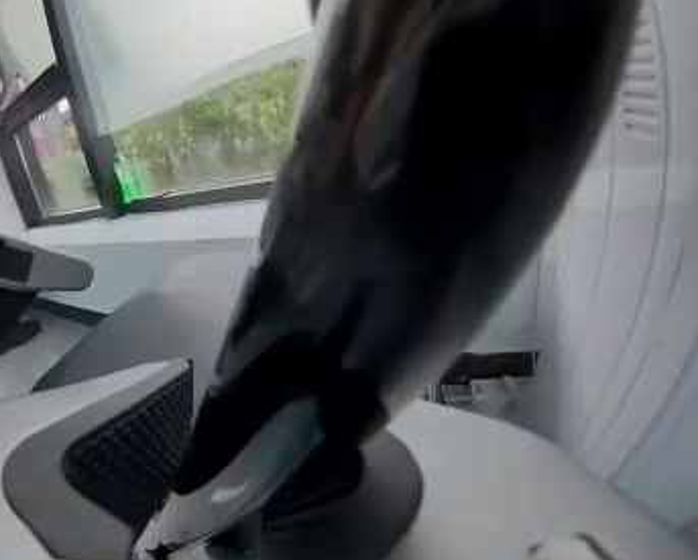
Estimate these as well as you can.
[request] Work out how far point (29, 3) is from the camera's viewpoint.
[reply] 509 millimeters
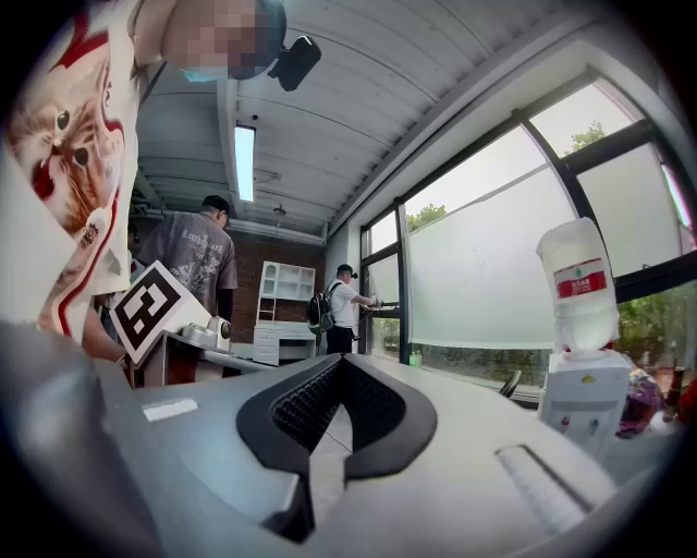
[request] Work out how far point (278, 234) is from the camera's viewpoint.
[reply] 2875 millimeters
